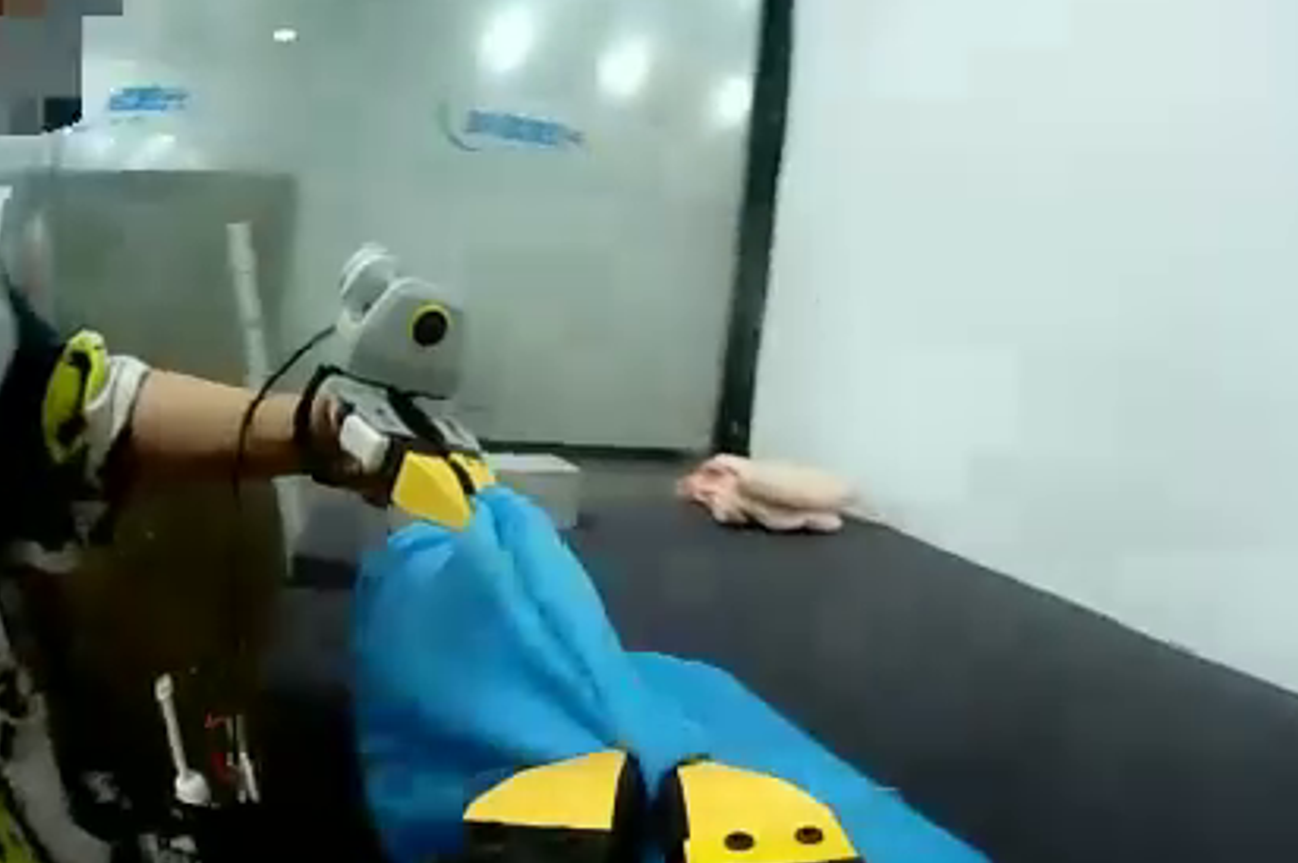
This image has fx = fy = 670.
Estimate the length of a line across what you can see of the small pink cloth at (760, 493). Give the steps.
True size ≈ 22.4 cm
Edges: (679, 482), (847, 506)
Apparent size = √((847 - 679)² + (506 - 482)²) = 170 px
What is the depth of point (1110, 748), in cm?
30.3
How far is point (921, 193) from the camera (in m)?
0.794
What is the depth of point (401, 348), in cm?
36.8
